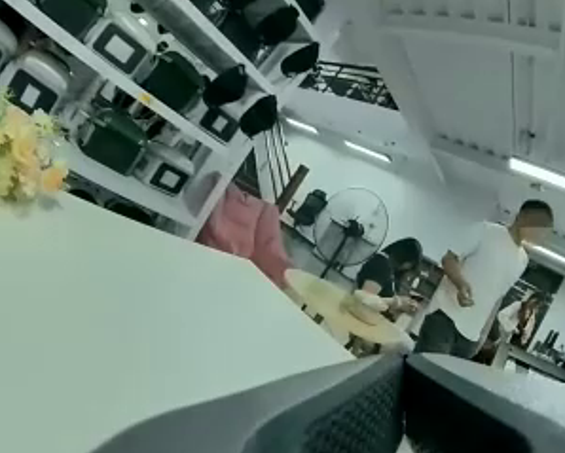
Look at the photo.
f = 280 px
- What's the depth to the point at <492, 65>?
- Maybe 70.1 inches.
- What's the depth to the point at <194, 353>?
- Maybe 15.7 inches.
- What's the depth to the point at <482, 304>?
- Maybe 52.5 inches.
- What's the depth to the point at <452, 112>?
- Maybe 111.3 inches.
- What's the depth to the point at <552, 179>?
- Maybe 70.4 inches.
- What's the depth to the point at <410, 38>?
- Maybe 89.3 inches.
